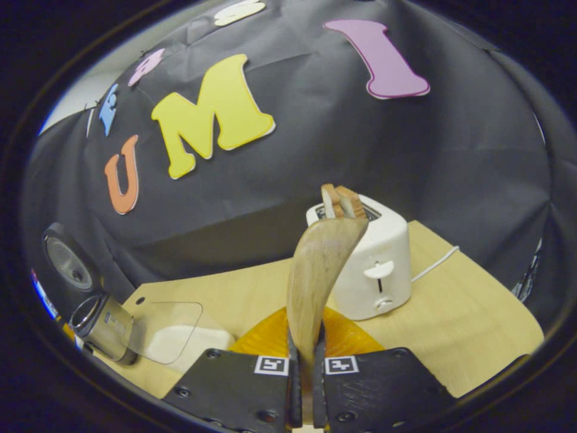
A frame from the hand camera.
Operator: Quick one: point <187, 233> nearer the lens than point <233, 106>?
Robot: No
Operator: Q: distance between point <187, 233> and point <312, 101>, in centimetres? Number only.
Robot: 52.3
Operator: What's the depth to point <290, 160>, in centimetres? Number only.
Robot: 41.0
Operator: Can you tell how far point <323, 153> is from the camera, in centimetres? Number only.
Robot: 38.9
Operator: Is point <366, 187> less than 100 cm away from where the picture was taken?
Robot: Yes
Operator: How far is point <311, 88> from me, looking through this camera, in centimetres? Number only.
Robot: 33.0
